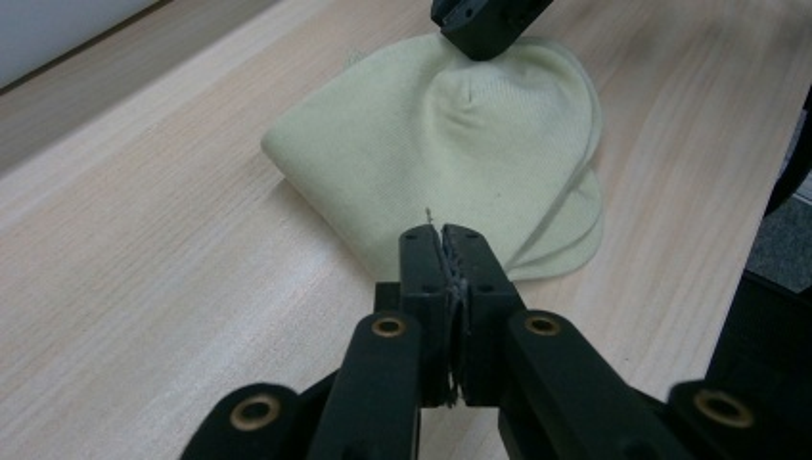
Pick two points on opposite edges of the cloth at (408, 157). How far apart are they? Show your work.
Physical size ≈ 10.1 cm
Edges: (270, 157), (588, 157)
Size in pixels = 588 − 270 = 318 px
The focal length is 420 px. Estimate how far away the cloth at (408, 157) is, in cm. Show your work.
Depth = focal length × physical size ÷ size in pixels = 420 × 10.1 ÷ 318 = 13.3 cm
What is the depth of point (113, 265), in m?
0.12
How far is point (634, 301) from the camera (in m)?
0.13
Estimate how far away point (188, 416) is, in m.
0.11
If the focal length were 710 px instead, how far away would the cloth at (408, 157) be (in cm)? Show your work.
Depth = focal length × physical size ÷ size in pixels = 710 × 10.1 ÷ 318 = 22.6 cm
